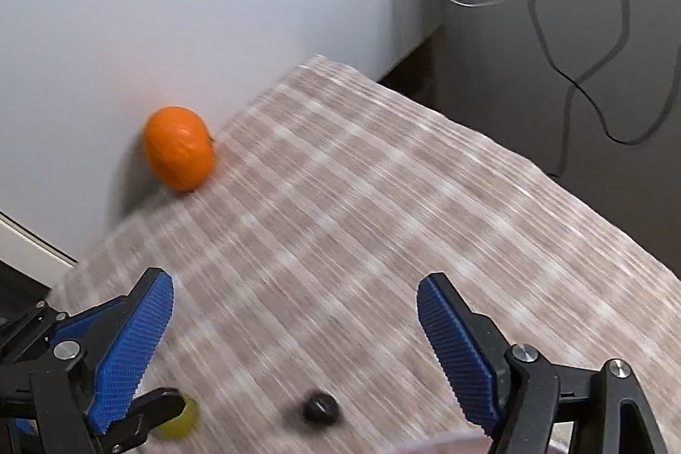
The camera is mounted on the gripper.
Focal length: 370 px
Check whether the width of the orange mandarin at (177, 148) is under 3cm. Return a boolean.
False
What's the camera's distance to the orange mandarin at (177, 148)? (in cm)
The camera is 29.2cm from the orange mandarin at (177, 148).
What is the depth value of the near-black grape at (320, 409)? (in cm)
Somewhere near 17.9cm.
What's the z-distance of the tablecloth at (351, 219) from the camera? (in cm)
26.2cm, roughly.
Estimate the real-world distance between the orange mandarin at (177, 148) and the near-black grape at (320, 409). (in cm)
About 22.0cm.
